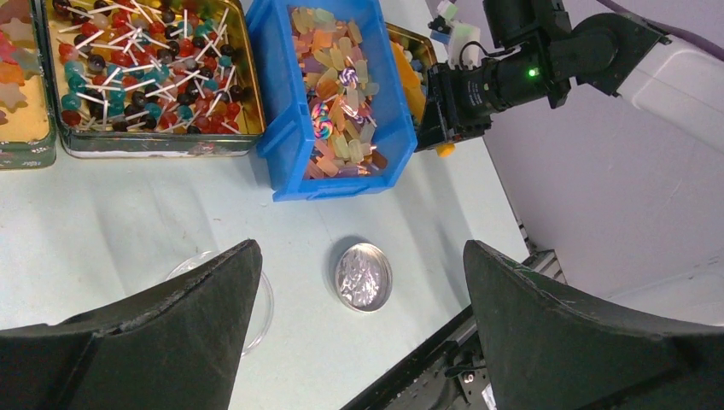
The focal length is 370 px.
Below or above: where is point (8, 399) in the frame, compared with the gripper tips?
Below.
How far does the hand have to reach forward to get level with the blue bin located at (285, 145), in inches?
Approx. 8.3 in.
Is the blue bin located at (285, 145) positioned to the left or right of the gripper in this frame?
Left.
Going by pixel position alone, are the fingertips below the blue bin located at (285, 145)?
Yes.
